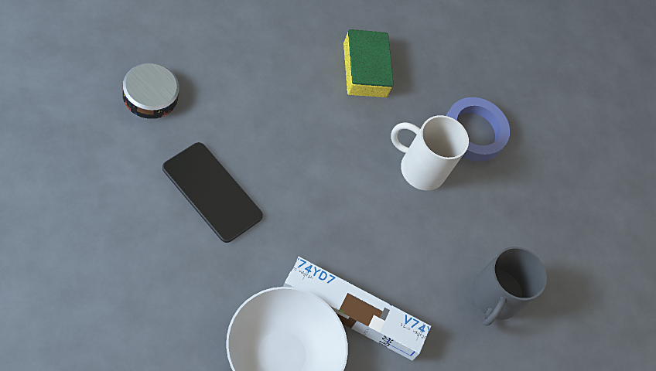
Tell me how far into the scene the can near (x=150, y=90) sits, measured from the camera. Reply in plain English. The camera is 141 cm from the can near (x=150, y=90).
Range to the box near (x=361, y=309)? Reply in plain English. It's roughly 132 cm from the lens.
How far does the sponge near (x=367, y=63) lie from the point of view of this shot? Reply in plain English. The sponge near (x=367, y=63) sits about 152 cm away.
